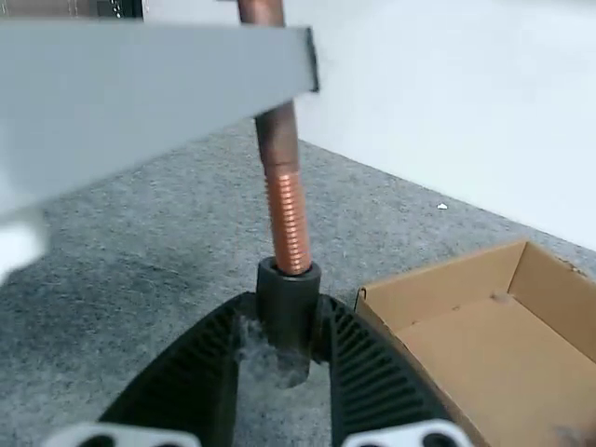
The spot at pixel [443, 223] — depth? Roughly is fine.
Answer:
430 millimeters
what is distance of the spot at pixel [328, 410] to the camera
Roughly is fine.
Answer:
236 millimeters
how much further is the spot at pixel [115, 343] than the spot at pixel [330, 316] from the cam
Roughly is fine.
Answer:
148 millimeters
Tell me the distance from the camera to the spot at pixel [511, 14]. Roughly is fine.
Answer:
388 millimeters
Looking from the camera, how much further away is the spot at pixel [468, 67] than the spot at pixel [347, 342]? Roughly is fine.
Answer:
322 millimeters
